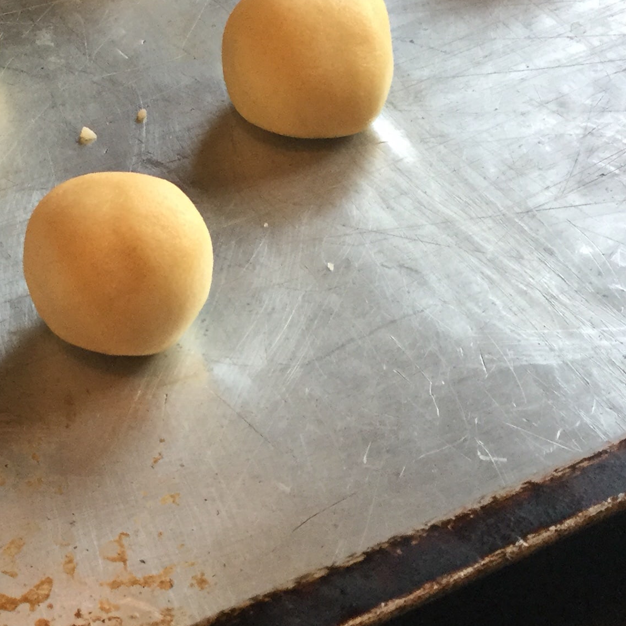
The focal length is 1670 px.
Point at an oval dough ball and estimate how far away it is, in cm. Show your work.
Position in the image: (118, 261)
Endpoints: (26, 225), (204, 297)
Span in the image = √((204 − 26)² + (297 − 225)²) = 192 px
True span ≈ 3.5 cm
Distance = focal length × true span / span in the image = 1670 × 3.5 / 192 = 30.4 cm
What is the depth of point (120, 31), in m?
0.37
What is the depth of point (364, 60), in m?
0.34
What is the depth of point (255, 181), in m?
0.34
